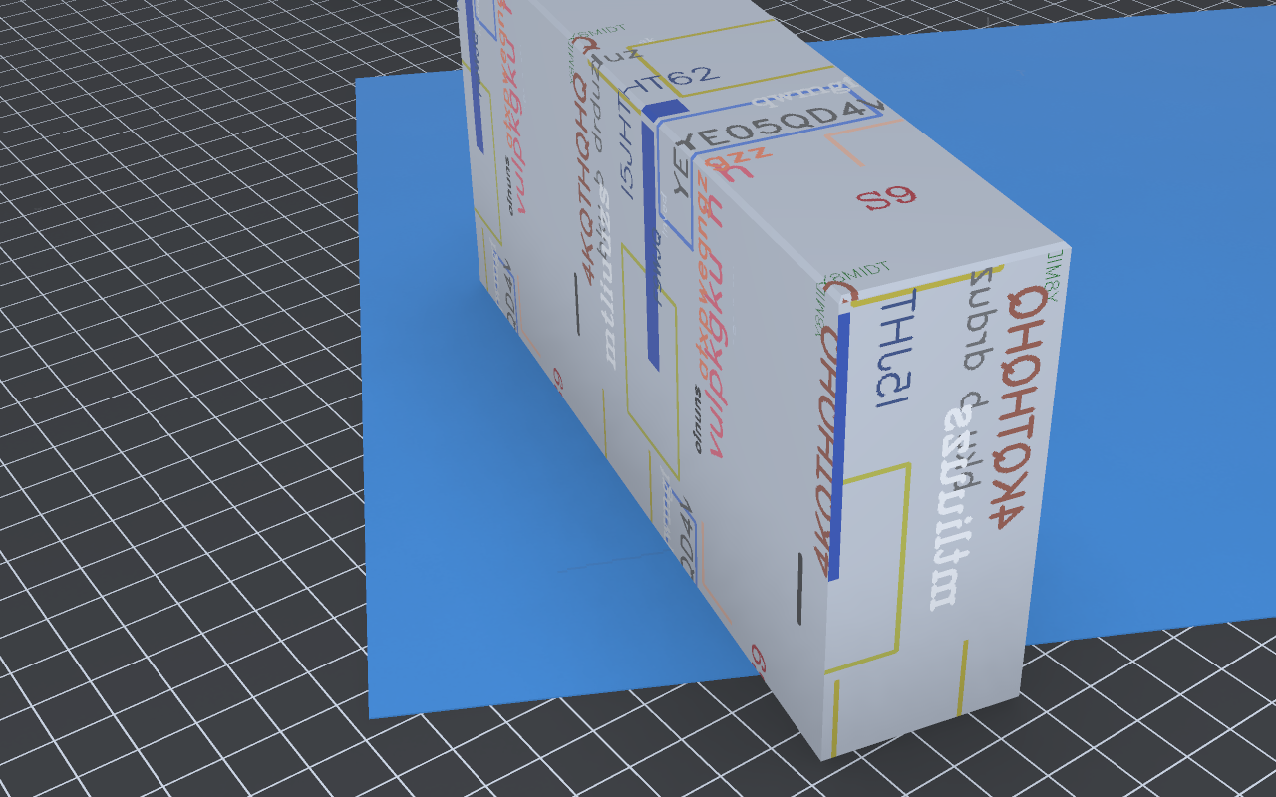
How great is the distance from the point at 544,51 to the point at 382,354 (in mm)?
89

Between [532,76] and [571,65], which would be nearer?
[571,65]

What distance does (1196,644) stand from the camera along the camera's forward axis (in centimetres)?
31.2

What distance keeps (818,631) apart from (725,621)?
0.135 feet

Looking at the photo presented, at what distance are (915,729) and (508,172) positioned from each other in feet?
0.482

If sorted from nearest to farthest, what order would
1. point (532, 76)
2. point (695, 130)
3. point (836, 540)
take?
point (836, 540), point (695, 130), point (532, 76)

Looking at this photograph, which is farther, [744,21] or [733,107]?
[744,21]

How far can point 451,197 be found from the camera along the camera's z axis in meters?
0.456

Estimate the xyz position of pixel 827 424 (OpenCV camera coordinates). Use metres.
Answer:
(0.026, 0.004, 0.256)

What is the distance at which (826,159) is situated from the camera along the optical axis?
27.8 cm

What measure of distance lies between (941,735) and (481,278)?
0.556 ft

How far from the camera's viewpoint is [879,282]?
24.7 centimetres

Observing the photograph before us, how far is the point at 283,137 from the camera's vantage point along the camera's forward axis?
48.9cm

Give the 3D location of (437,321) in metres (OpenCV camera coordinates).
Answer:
(-0.044, -0.017, 0.407)

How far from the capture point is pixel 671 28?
322 millimetres

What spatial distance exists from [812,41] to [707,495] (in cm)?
25.7

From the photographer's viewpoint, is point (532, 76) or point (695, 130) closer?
point (695, 130)

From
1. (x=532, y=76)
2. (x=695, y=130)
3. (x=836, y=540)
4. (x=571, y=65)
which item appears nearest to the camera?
(x=836, y=540)

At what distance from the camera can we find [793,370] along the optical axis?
0.263 m

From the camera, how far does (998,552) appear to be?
28.1cm

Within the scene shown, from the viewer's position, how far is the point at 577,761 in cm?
29.3

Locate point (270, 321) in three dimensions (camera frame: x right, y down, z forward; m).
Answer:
(-0.082, -0.017, 0.409)

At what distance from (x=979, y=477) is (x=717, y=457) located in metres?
0.048
